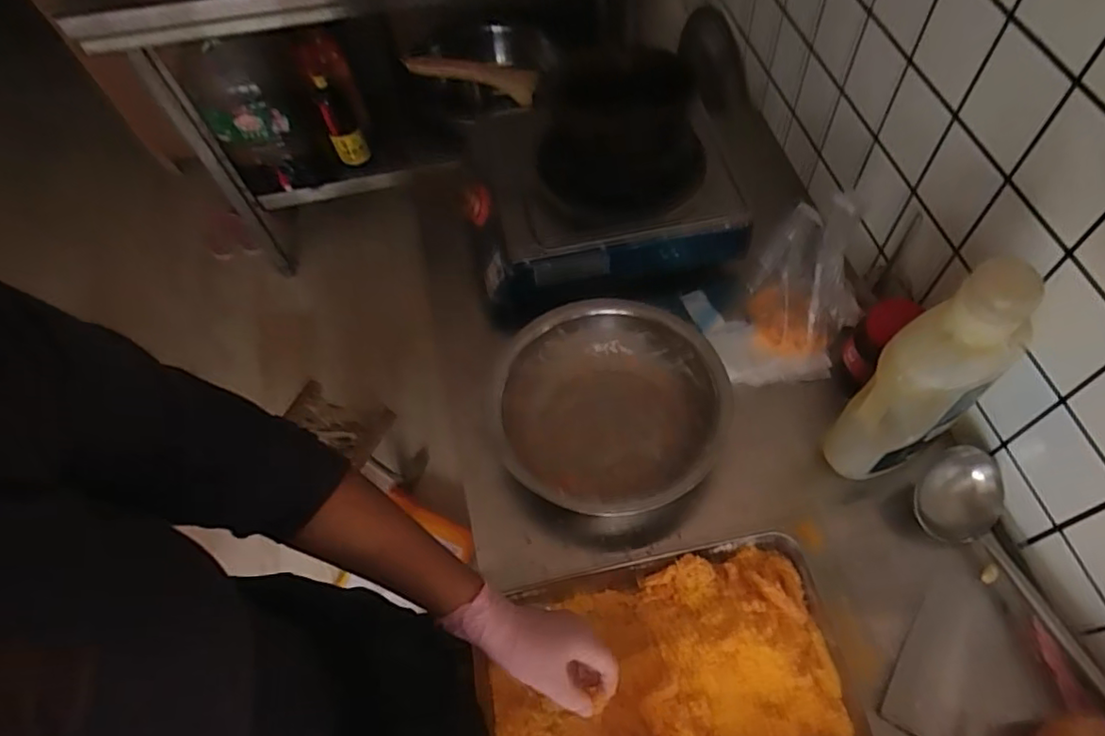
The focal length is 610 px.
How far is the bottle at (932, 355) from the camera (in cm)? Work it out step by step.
Endpoints: (831, 469), (1033, 269)
Physical span ≈ 28.8 cm
Span in the image = √((1033 - 831)² + (469 - 269)²) = 284 px
Depth = focal length · physical span / span in the image = 610 · 28.8 / 284 = 61.9 cm
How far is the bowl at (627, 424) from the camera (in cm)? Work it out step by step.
Endpoints: (492, 409), (730, 409)
Physical span ≈ 28.8 cm
Span in the image = 730 - 492 = 238 px
Depth = focal length · physical span / span in the image = 610 · 28.8 / 238 = 73.8 cm
